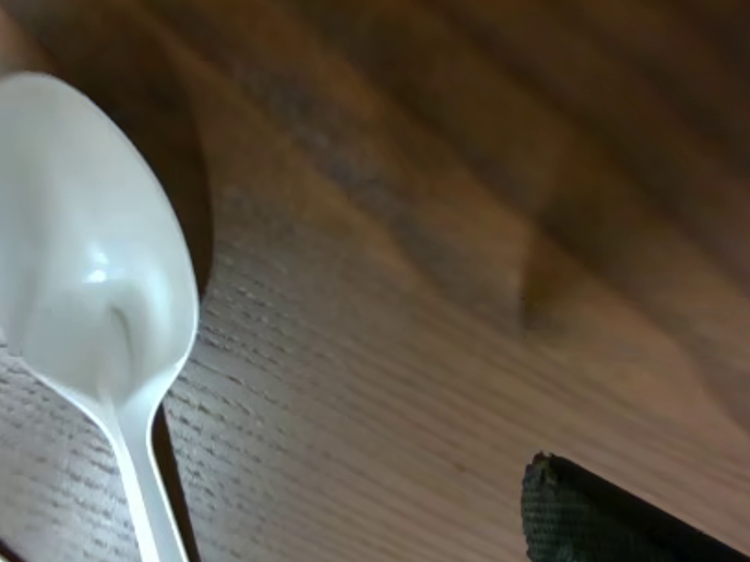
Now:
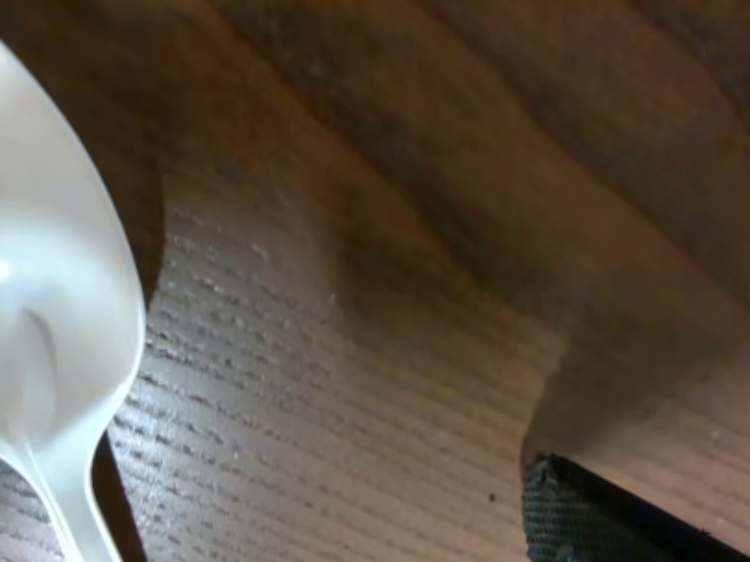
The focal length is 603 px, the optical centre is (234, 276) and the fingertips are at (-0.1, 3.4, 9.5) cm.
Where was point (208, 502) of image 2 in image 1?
[236, 462]
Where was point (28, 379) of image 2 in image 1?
[110, 356]
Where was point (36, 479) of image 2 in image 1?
[112, 431]
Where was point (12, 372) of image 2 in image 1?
[98, 350]
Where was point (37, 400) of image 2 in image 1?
[116, 371]
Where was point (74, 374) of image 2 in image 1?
[145, 352]
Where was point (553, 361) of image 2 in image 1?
[503, 357]
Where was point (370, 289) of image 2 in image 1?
[362, 298]
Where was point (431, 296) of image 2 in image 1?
[408, 305]
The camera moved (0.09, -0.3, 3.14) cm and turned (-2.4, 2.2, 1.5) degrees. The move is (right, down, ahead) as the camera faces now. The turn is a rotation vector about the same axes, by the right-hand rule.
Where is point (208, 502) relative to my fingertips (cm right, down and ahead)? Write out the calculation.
Match in image 1: (236, 462)
Lens distortion: small
With the camera's turn undone = (236, 462) rotated by (2.4, -2.2, -1.5) degrees = (217, 435)
Disparity in y = 435 - 502 = -67 px
Pixels from centre = 435 - 276 = 159 px
Depth = (focal length · move down - pixels from centre · move ahead) / disparity = (603 · (-0.3) - 159 · 3.14) / (-67) = (-180.9 - 499.26) / (-67) = -680.16 / (-67) = 10.2 cm
Right of the camera = (x - centre x) · depth / focal length = (208 - 234) · 10.2 / 603 = -0.4 cm
Down from the camera = (y - centre y) · depth / focal length = (502 - 276) · 10.2 / 603 = 3.8 cm
From the fingertips = (right, down, depth) - fingertips = (-0.4, 3.8, 10.2) - (-0.1, 3.4, 9.5) = (-0.3, 0.4, 0.7) cm
Would closing now pinch that exact spot? yes
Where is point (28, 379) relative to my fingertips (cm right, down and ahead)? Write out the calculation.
Match in image 1: (110, 356)
Lens distortion: small
With the camera's turn undone = (110, 356) rotated by (2.4, -2.2, -1.5) degrees = (88, 335)
Disparity in x = 88 - 28 = 60 px
Pixels from centre = 88 - 234 = -146 px
Depth = (focal length · move right - pixels from centre · move ahead) / disparity = (603 · 0.09 - (-146) · 3.14) / 60 = (54.27 - (-458.44)) / 60 = 512.71 / 60 = 8.5 cm
Right of the camera = (x - centre x) · depth / focal length = (28 - 234) · 8.5 / 603 = -2.9 cm
Down from the camera = (y - centre y) · depth / focal length = (379 - 276) · 8.5 / 603 = 1.5 cm
From the fingertips = (right, down, depth) - fingertips = (-2.9, 1.5, 8.5) - (-0.1, 3.4, 9.5) = (-2.8, -1.9, -1.0) cm
Would closing now pinch that exact spot? no
